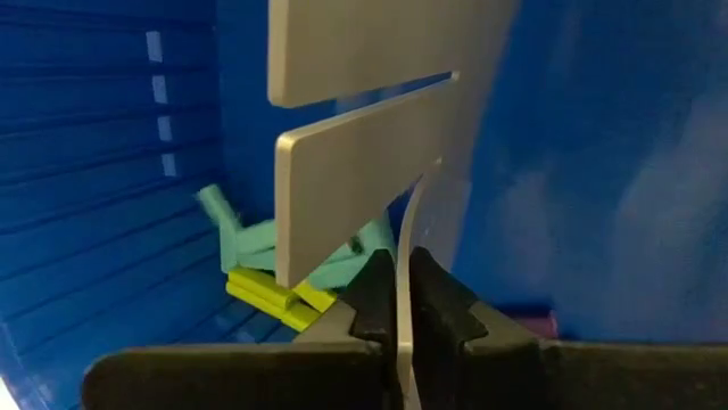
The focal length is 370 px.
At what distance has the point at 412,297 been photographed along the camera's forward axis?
0.09 metres

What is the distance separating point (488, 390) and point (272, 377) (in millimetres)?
30

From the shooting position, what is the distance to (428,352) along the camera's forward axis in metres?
0.07

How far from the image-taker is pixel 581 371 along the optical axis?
3.5 centimetres

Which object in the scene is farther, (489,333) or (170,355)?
(489,333)

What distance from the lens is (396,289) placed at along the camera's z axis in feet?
0.26

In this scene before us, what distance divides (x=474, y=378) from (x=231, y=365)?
0.04 meters

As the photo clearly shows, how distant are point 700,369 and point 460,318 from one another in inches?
1.35

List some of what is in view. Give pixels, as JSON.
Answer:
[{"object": "grey divider", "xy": [364, 171]}]

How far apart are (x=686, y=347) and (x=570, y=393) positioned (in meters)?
0.01

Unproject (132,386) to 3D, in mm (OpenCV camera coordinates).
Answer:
(-23, 18, 36)

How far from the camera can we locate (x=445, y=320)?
2.58 inches

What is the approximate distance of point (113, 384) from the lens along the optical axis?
35 mm

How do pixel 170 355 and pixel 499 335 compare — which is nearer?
pixel 170 355

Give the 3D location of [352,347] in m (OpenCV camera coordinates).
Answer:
(-0.001, 0.014, 0.035)

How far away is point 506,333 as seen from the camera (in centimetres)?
6.0

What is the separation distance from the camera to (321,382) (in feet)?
0.12
